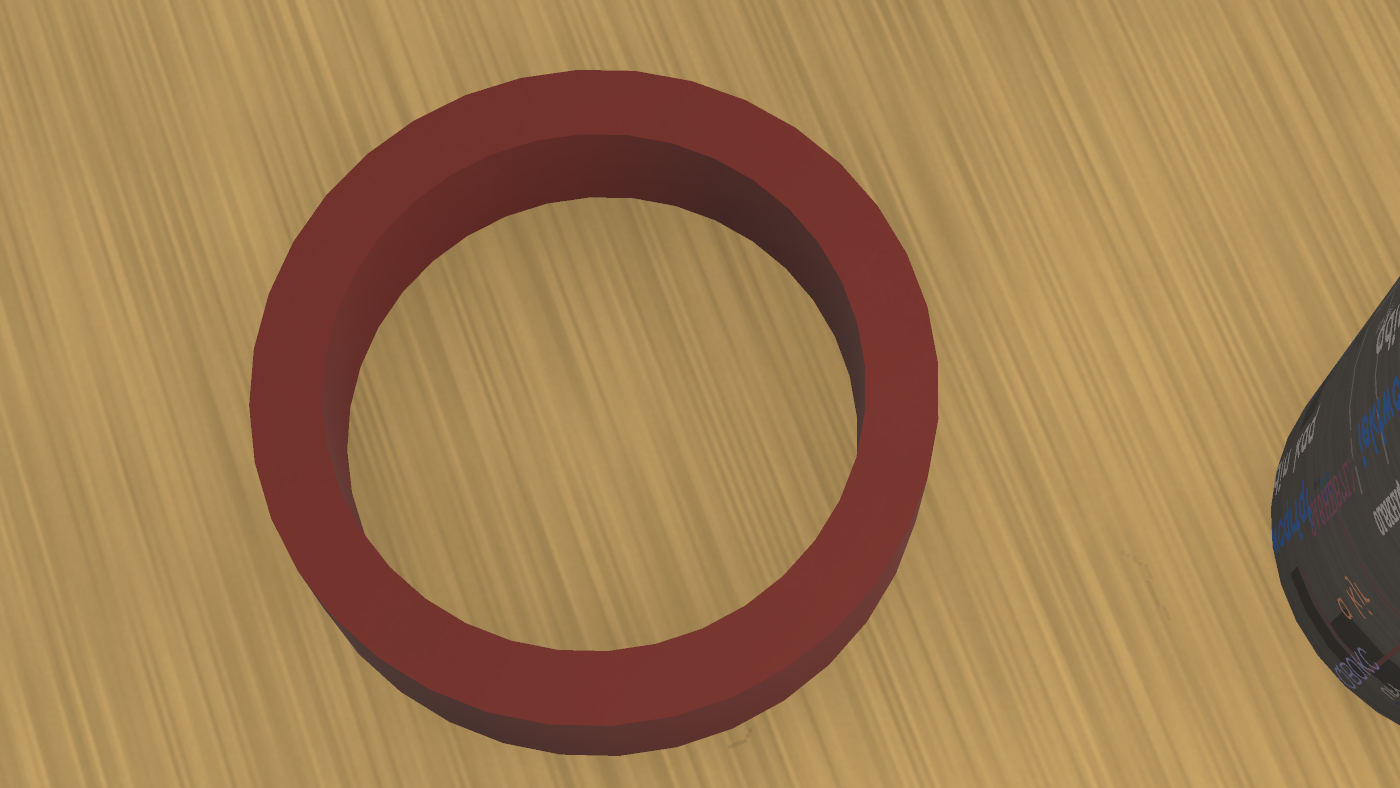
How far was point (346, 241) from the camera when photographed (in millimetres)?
357

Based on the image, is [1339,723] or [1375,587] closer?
[1375,587]

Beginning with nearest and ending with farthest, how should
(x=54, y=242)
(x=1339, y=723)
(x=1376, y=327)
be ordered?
(x=1376, y=327) < (x=1339, y=723) < (x=54, y=242)

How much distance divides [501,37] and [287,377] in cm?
7.3

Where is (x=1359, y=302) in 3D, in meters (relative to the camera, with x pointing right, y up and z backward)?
(0.099, 0.014, -0.378)

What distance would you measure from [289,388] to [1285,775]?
0.15m

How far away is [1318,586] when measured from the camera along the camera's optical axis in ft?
1.12

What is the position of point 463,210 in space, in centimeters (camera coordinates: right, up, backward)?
(-3.5, 2.7, -37.3)

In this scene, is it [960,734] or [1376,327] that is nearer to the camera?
[1376,327]

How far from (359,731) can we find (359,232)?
72 millimetres

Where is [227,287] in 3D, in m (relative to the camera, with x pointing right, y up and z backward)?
(-0.072, 0.016, -0.381)

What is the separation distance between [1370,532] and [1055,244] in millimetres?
84

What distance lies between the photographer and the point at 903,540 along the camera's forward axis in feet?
1.13

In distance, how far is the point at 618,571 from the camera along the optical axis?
1.202 ft

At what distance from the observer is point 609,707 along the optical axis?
33.6 cm

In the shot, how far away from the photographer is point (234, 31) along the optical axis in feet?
1.29

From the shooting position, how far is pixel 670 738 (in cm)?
35.1

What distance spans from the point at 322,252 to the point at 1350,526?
0.15 meters

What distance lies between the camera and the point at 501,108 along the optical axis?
36.3cm

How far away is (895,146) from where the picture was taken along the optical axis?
0.39 metres

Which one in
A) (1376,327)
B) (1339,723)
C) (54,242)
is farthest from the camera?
(54,242)

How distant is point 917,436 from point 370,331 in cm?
8.5
